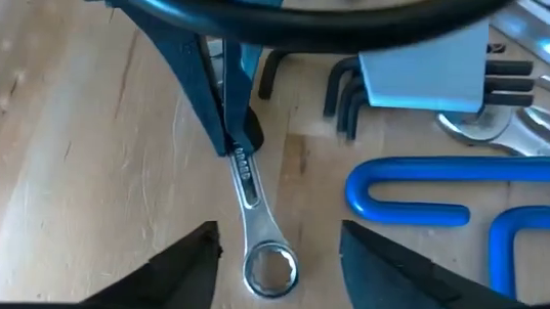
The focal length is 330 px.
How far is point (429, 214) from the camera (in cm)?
12.7
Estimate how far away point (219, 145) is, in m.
0.14
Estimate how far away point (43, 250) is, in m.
0.15
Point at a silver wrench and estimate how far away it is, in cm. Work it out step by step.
Position in the image: (498, 130)
Endpoints: (500, 146), (509, 107)
Size in pixels = √((509 - 500)² + (146 - 107)²) = 40 px
Actual size ≈ 1.7 cm
Depth = focal length · actual size / size in pixels = 330 · 1.7 / 40 = 14.0 cm
